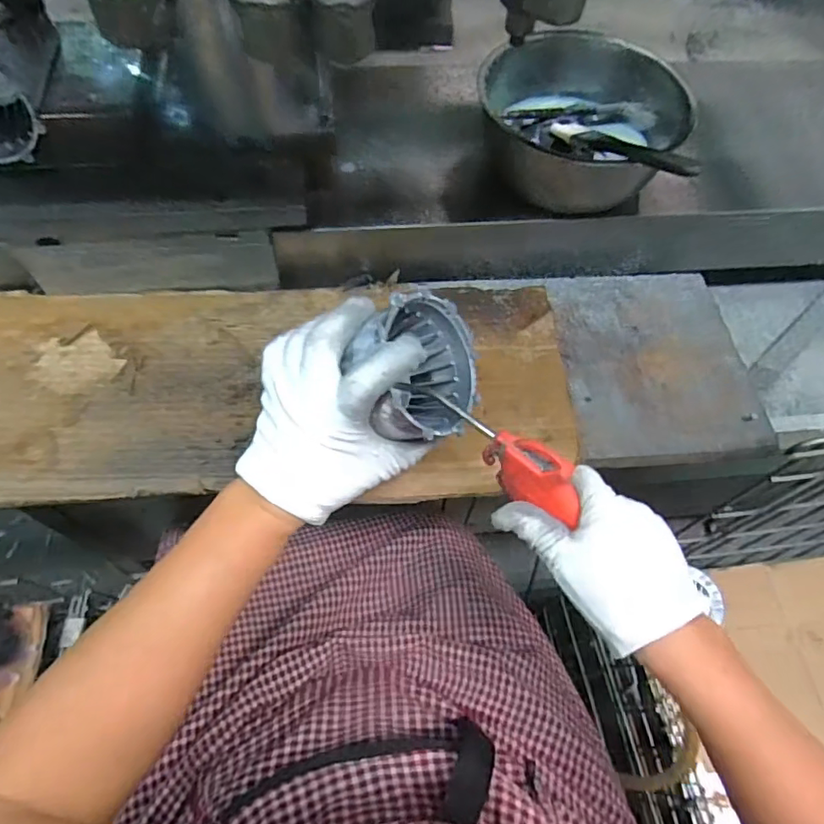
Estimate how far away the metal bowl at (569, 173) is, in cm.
53.6
